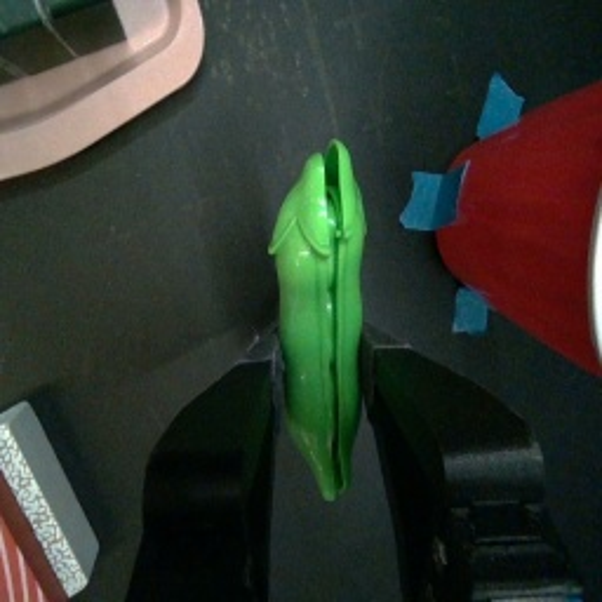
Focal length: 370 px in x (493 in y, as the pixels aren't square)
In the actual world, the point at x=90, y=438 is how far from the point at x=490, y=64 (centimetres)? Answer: As the crow flies, the point at x=90, y=438 to the point at x=490, y=64 is 25.8 centimetres.
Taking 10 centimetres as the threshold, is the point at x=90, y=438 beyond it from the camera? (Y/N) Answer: Y.
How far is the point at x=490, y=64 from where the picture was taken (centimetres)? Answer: The scene depth at the point at x=490, y=64 is 20.4 centimetres.
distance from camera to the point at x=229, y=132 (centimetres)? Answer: Seen from the camera, the point at x=229, y=132 lies at a depth of 17.9 centimetres.
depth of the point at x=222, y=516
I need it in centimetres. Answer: From the lens, the point at x=222, y=516 is about 7.0 centimetres away.
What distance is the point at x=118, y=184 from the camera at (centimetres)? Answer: The depth of the point at x=118, y=184 is 17.1 centimetres.
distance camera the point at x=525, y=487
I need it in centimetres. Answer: The estimated depth of the point at x=525, y=487 from the camera is 7.1 centimetres.
